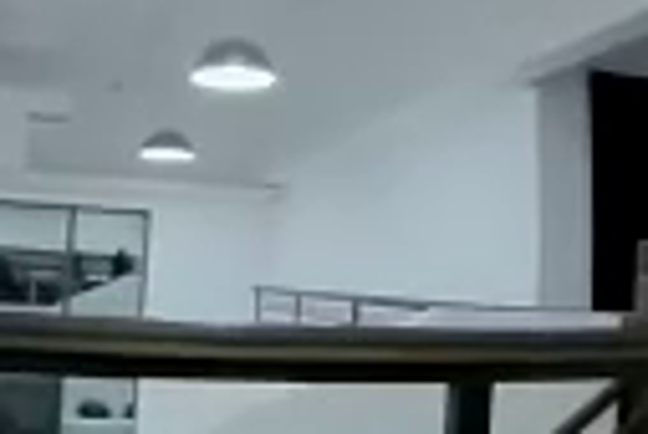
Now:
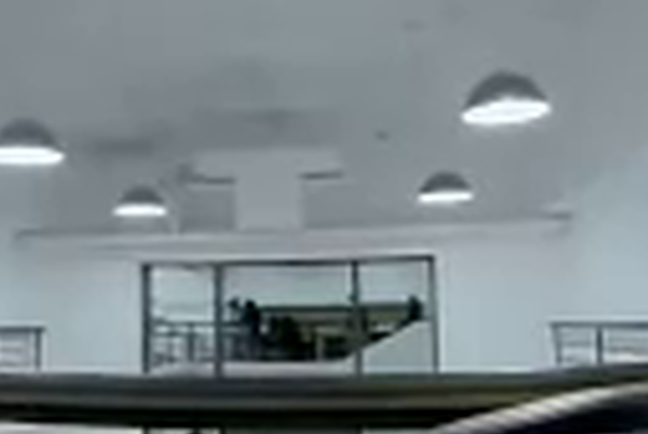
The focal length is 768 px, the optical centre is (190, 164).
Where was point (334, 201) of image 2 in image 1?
[57, 145]
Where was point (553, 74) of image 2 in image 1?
[282, 46]
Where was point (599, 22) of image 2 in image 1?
[337, 7]
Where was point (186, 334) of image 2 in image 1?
out of view
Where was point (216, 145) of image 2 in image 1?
out of view
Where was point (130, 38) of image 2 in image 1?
out of view
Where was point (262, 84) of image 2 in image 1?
out of view
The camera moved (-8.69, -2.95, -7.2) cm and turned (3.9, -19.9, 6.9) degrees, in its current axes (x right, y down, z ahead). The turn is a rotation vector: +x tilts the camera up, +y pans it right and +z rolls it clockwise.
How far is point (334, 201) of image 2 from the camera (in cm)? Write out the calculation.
In image 1: (57, 145)
Lens distortion: small
Without the rotation = (57, 145) rotated by (-3.9, 19.9, -6.9) degrees = (328, 198)
Shift in x = 328 − 334 = -6 px, too small to triangulate
Estimated depth ≈ 701.1 cm
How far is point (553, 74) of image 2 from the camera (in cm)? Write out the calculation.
In image 1: (282, 46)
Lens distortion: too large to triangulate
Estimated depth ≈ 585.3 cm
